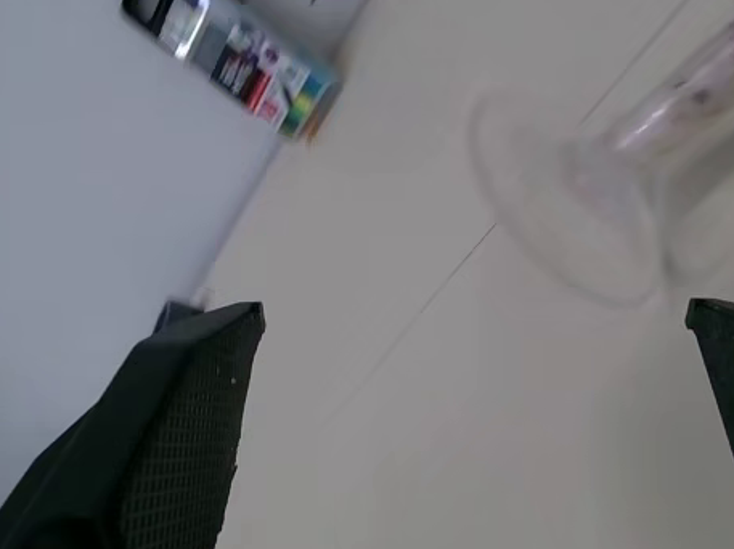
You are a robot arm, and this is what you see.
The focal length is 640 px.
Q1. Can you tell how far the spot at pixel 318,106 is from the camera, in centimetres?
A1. 59.6 centimetres

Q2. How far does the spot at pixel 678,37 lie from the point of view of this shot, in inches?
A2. 8.4 inches

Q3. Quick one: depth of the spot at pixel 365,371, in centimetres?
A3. 34.1 centimetres

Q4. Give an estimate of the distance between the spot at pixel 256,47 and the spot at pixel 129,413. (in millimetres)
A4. 562 millimetres

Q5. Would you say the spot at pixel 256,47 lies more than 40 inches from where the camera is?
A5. no

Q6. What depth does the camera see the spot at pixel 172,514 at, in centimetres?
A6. 6.8 centimetres

